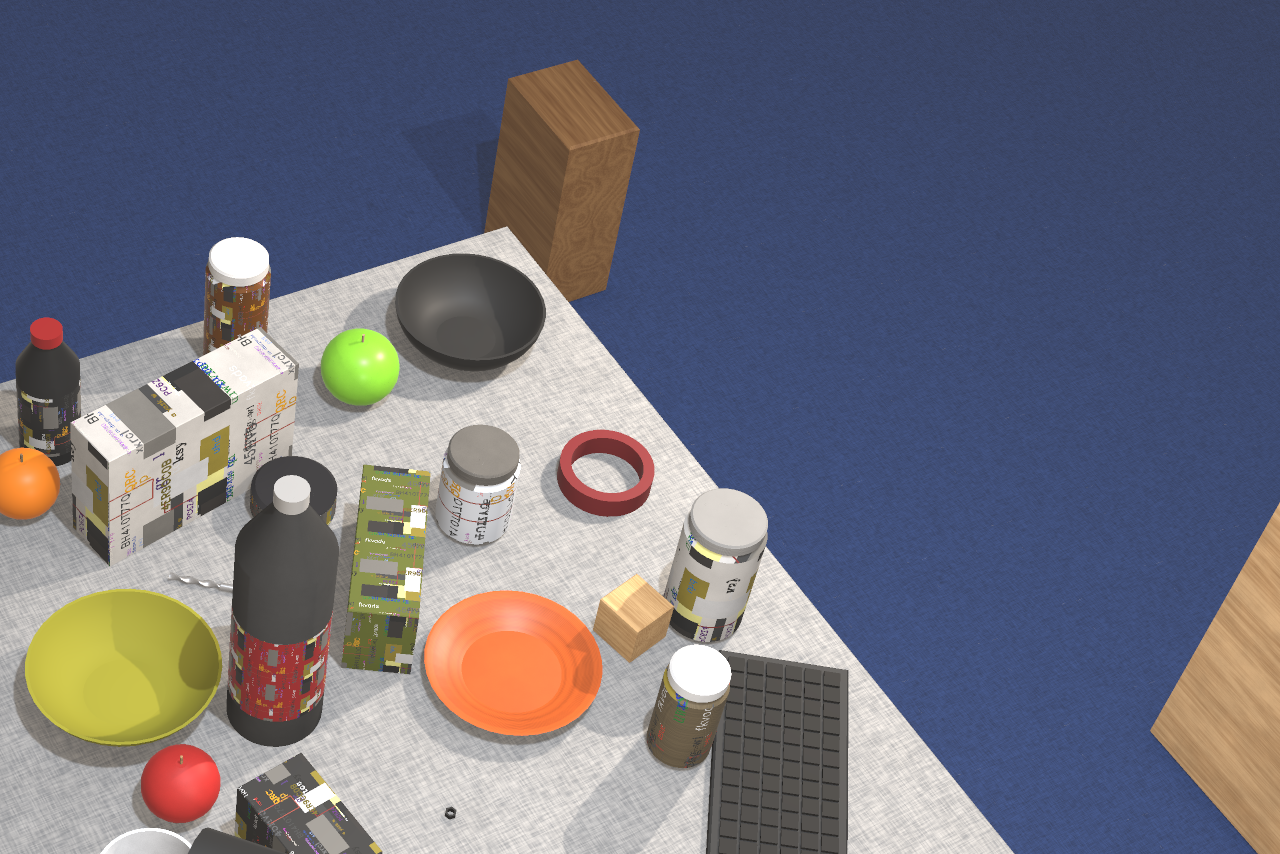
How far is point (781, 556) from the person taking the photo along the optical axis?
347.7cm

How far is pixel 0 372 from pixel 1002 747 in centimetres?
161.4

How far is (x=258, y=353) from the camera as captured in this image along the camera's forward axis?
2189 mm

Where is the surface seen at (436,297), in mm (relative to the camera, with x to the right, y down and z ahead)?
(-223, -142, 2479)

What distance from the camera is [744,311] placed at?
3.835m

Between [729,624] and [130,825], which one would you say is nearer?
[130,825]

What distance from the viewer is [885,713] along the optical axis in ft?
7.258

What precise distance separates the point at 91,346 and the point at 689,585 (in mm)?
1653

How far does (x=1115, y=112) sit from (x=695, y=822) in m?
2.644

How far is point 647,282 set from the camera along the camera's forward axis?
3843 mm

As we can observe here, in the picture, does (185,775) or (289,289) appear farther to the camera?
(289,289)

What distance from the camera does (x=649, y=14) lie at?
4354 mm

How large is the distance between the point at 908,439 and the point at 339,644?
1.706 m

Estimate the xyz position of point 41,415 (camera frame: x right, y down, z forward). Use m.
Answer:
(-0.580, -0.011, 2.193)

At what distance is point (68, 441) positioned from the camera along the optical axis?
2234 mm

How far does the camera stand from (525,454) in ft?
7.757
